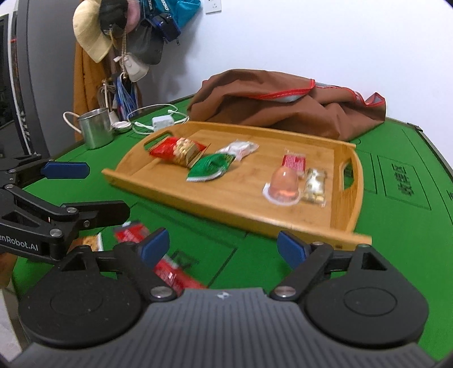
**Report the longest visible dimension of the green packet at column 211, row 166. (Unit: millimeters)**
Roughly 63 mm

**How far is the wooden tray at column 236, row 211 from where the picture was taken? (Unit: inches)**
Roughly 8.4 in

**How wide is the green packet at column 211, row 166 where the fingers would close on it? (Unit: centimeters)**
Roughly 3.6 cm

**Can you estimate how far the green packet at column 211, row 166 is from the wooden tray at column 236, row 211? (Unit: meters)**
Roughly 0.098 m

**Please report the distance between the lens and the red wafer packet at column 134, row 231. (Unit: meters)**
Roughly 0.209 m

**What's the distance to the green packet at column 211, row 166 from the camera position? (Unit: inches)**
Roughly 11.5 in

